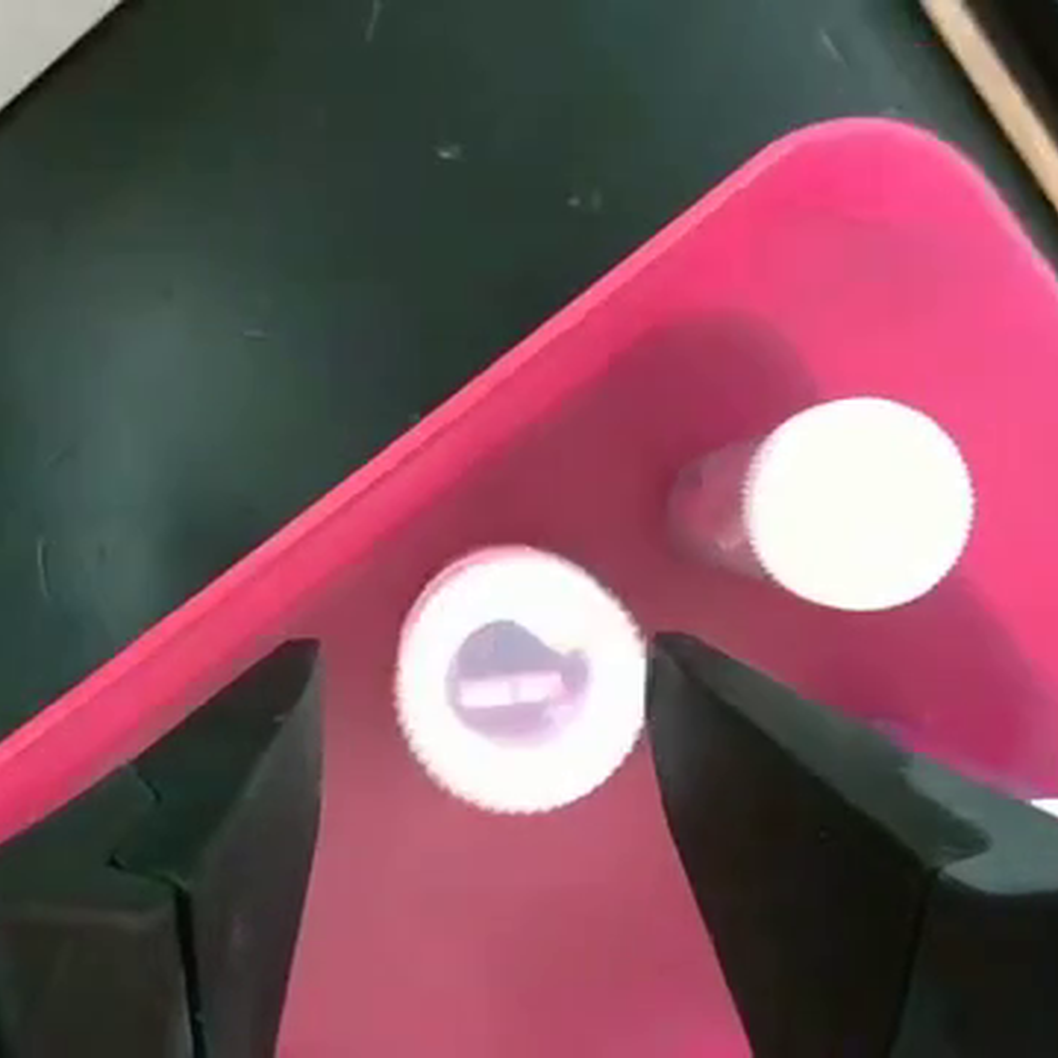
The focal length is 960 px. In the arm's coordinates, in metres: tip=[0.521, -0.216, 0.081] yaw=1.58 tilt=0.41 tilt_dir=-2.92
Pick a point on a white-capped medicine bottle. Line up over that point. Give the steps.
White-capped medicine bottle: at (515, 680)
Spot straight below the gripper: (506, 683)
Offset right in the picture ~ 0.002 m
Offset up in the picture ~ 0.001 m
Picture right, in the arm's axes = (cos(yaw), sin(yaw)) = (cos(1.58), sin(1.58)) = (-0.009, 1.000)
Picture up, in the arm's axes = (-sin(yaw), cos(yaw)) = (-1.000, -0.009)
Move = offset right * picture right + offset up * picture up = 0.002 * (-0.009, 1.000) + 0.001 * (-1.000, -0.009) = (-0.001, 0.002) m
New position = tip + move = (0.521, -0.216) + (-0.001, 0.002) = (0.520, -0.214) m
Distance to move = sqrt((-0.001)**2 + 0.002**2) = 0.002 m
Lined up to begin with (within 0.02 m)? 0.002 < 0.02, so yes
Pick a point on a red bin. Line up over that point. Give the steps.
Red bin: at (451, 501)
Spot straight below the gripper: (506, 683)
Offset right in the picture ~ -0.009 m
Offset up in the picture ~ 0.025 m
Picture right, in the arm's axes = (cos(yaw), sin(yaw)) = (cos(1.58), sin(1.58)) = (-0.009, 1.000)
Picture up, in the arm's axes = (-sin(yaw), cos(yaw)) = (-1.000, -0.009)
Move = offset right * picture right + offset up * picture up = -0.009 * (-0.009, 1.000) + 0.025 * (-1.000, -0.009) = (-0.025, -0.009) m
New position = tip + move = (0.521, -0.216) + (-0.025, -0.009) = (0.496, -0.225) m
Distance to move = sqrt((-0.025)**2 + (-0.009)**2) = 0.027 m
Lined up to begin with (within 0.02 m)? 0.027 >= 0.02, so no
